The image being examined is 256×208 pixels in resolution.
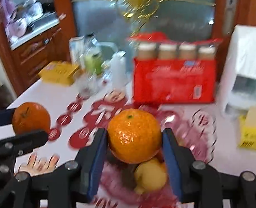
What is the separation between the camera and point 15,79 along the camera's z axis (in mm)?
1236

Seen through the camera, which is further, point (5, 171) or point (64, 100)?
point (64, 100)

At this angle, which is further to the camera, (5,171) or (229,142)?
(229,142)

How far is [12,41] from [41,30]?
373 millimetres

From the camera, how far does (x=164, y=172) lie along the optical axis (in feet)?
1.09

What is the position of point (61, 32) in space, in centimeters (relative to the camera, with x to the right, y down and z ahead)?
(-32.7, -34.0, 73.8)

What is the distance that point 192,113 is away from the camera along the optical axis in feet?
1.78

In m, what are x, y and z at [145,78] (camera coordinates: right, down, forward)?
(0.056, -0.080, 0.533)

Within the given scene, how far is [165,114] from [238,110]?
243mm

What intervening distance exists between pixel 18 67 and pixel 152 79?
1.29m

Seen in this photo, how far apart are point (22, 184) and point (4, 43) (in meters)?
1.42

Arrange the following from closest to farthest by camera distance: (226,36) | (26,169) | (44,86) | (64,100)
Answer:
(26,169) → (226,36) → (64,100) → (44,86)

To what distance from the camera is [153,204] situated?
344 millimetres

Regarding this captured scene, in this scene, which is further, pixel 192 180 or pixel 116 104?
pixel 116 104

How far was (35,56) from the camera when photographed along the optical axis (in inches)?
57.04

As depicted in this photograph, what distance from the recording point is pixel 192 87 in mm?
529

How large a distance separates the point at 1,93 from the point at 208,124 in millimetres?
1691

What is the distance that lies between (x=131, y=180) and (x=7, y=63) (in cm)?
135.4

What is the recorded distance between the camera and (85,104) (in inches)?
24.10

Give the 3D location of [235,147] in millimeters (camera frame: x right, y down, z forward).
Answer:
(314, 138, 425)

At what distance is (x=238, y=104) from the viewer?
0.44 meters

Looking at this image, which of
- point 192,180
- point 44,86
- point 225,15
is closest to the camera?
point 192,180

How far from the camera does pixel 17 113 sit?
5.77 inches
